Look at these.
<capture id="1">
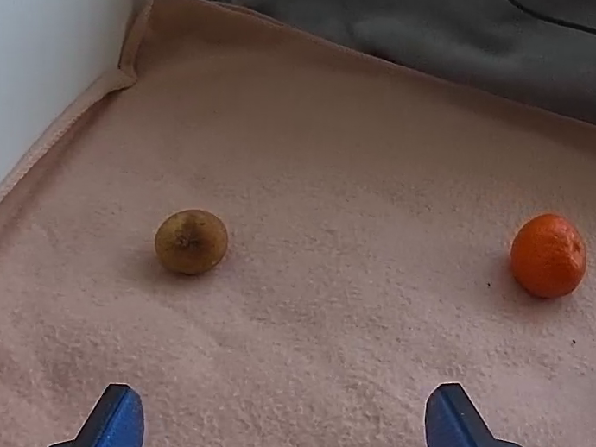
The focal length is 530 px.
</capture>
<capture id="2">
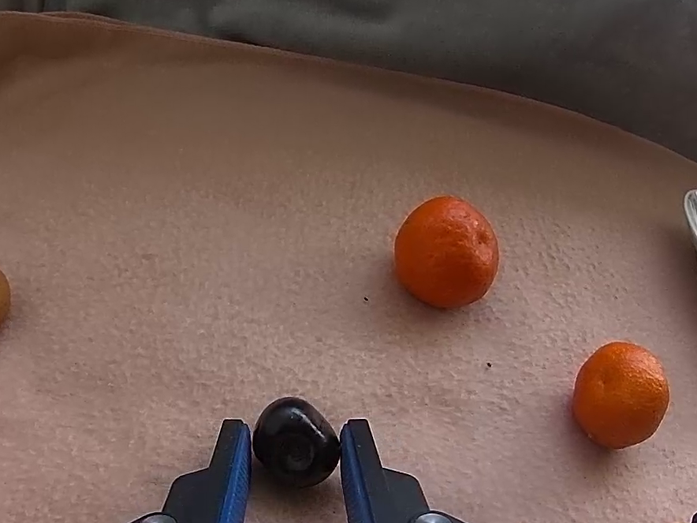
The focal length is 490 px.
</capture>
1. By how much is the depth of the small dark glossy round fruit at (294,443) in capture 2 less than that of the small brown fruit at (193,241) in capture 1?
9.0 centimeters
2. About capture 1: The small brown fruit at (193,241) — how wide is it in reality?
about 3.0 centimeters
